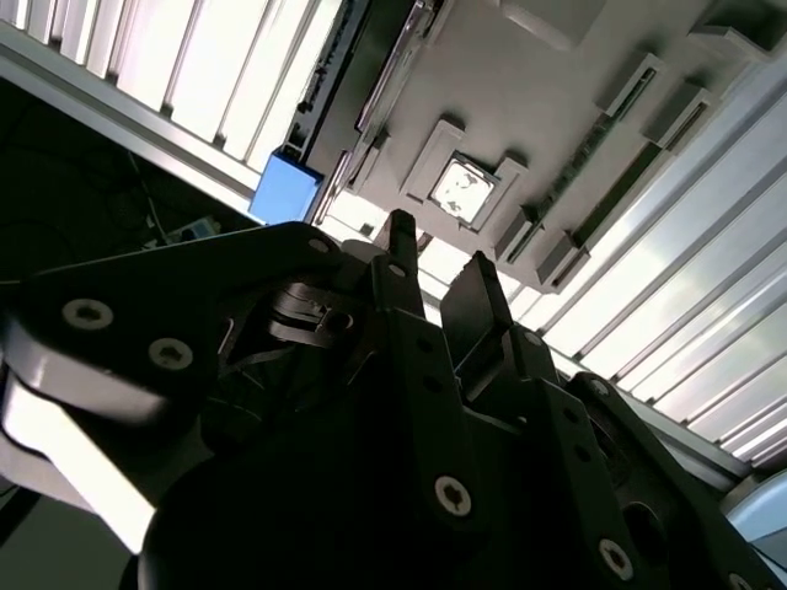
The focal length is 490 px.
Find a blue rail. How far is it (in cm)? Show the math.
Location: (285, 189)
Opposite edges: (260, 181), (309, 205)
Size in the image = √((309 - 260)² + (205 - 181)²) = 55 px
Physical size ≈ 2.0 cm
Distance = focal length · physical size / size in the image = 490 · 2.0 / 55 = 17.8 cm
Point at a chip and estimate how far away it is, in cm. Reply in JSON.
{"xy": [466, 189], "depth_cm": 31.9}
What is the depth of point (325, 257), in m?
0.11
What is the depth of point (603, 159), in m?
0.31
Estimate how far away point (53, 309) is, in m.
0.07
